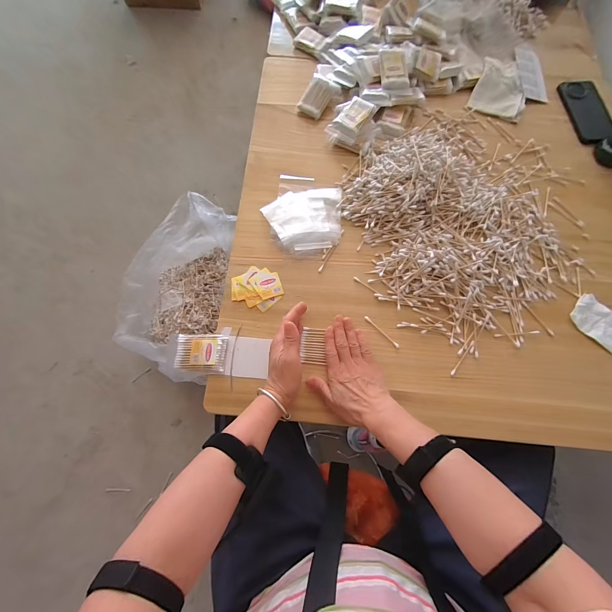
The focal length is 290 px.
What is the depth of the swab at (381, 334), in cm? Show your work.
Endpoints: (364, 316), (399, 348)
Actual size ≈ 7.7 cm
Size in the image = sqrt((399 - 364)^2 + (348 - 316)^2) = 47 px
Depth = focal length * actual size / size in the image = 290 * 7.7 / 47 = 47.5 cm
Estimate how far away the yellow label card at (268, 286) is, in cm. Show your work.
Endpoints: (253, 288), (282, 288)
Actual size ≈ 5.0 cm
Size in the image = 282 - 253 = 29 px
Depth = focal length * actual size / size in the image = 290 * 5.0 / 29 = 50.0 cm
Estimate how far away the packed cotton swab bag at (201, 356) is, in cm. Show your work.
Endpoints: (175, 354), (226, 354)
Actual size ≈ 8.1 cm
Size in the image = 226 - 175 = 51 px
Depth = focal length * actual size / size in the image = 290 * 8.1 / 51 = 46.1 cm
